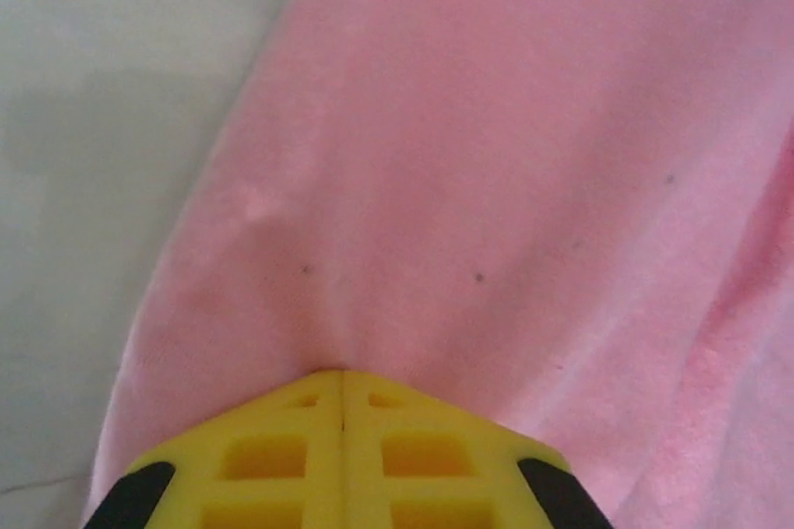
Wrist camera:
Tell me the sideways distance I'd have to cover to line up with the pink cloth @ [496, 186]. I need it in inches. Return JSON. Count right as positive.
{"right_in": 1.1}
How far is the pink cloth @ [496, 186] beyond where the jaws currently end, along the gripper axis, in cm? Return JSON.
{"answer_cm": 2.2}
